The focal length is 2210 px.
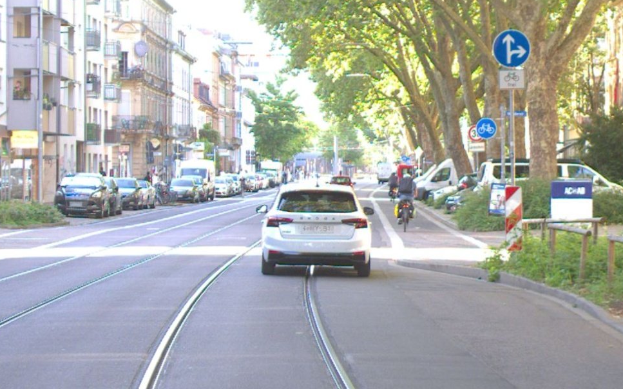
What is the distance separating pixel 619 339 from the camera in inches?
863

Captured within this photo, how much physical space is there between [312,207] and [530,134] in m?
44.6

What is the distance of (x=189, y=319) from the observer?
2380cm

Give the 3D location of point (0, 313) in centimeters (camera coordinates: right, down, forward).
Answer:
(-350, 134, 2486)

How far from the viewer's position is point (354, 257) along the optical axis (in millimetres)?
33460

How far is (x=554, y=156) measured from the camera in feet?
217

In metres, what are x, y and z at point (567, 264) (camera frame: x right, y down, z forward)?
(3.79, 1.03, 32.62)

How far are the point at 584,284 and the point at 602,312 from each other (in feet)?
12.7

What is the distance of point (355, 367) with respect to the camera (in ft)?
58.7

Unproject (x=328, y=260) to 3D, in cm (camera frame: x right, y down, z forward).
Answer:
(27, 100, 3355)

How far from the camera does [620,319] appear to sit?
24.9 meters

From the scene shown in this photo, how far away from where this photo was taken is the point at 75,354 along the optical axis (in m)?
18.8

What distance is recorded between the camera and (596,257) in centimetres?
3212

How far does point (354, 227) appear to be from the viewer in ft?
109
